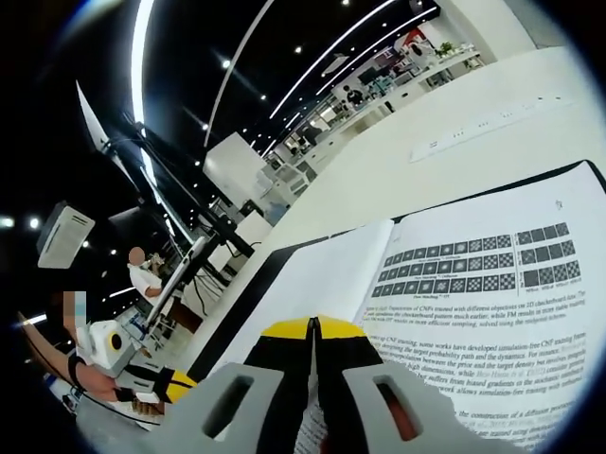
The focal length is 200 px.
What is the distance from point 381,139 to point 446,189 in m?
0.394

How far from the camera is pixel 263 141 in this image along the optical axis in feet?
16.973

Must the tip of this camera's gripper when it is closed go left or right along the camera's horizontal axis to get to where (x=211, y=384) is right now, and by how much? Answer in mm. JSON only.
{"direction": "left", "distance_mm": 35}

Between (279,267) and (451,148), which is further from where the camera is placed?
(279,267)

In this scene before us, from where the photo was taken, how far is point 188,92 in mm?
2229

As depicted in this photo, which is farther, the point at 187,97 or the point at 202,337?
the point at 187,97

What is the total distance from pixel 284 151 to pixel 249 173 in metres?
1.441

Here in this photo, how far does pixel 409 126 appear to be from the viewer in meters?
0.382

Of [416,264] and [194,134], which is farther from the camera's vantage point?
[194,134]

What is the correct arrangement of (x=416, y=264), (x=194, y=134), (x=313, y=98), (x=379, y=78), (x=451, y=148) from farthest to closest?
1. (x=313, y=98)
2. (x=379, y=78)
3. (x=194, y=134)
4. (x=451, y=148)
5. (x=416, y=264)

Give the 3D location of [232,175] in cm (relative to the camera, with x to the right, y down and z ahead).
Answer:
(-169.6, -121.9, 402.5)

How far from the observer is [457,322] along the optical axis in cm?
6.7

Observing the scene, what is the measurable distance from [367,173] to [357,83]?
5.615m

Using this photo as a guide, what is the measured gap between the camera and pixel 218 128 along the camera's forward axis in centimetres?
388.4

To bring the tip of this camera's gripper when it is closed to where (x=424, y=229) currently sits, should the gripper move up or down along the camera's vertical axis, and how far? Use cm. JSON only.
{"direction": "up", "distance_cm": 6.3}

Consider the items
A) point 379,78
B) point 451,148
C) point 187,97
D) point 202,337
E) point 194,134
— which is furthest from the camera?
point 379,78

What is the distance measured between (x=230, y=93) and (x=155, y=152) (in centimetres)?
386.8

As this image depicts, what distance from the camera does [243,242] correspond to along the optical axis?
60.3cm

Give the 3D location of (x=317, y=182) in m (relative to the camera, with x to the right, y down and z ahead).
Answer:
(0.024, -0.162, 0.647)

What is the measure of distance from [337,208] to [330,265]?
5.68 inches

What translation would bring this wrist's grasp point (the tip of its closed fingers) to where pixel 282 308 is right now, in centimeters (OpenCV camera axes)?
(-3.4, 2.3, 8.0)

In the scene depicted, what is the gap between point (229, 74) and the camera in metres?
2.198

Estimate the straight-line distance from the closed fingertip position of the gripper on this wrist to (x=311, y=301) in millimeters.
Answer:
50

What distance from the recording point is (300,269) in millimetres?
251

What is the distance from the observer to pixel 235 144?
4.288m

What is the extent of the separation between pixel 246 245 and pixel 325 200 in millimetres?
318

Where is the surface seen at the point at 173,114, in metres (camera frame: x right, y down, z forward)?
(-2.340, -1.998, 2.403)
